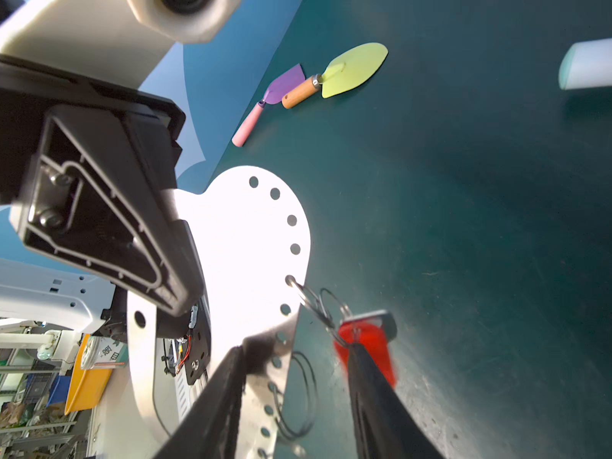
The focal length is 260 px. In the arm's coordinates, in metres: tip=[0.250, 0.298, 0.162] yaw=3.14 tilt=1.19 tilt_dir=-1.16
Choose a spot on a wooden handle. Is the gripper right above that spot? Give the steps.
Wooden handle: at (307, 88)
Spot straight below the gripper: (290, 356)
Gap right in the picture: about -0.086 m (measured parallel to the ground, though from here the point appears right of the landing spot)
Gap up in the picture: about 0.363 m
Picture right, in the arm's axes = (cos(yaw), sin(yaw)) = (cos(3.14), sin(3.14)) = (-1.000, 0.002)
Picture up, in the arm's axes = (-sin(yaw), cos(yaw)) = (-0.002, -1.000)
Move = gap right * picture right + gap up * picture up = -0.086 * (-1.000, 0.002) + 0.363 * (-0.002, -1.000) = (0.085, -0.363) m
Target = tip + move = (0.250, 0.298) + (0.085, -0.363) = (0.335, -0.065) m
Length of the move = sqrt(0.085^2 + (-0.363)^2) = 0.373 m
Lined up (within 0.02 m)? 0.373 >= 0.02, so no
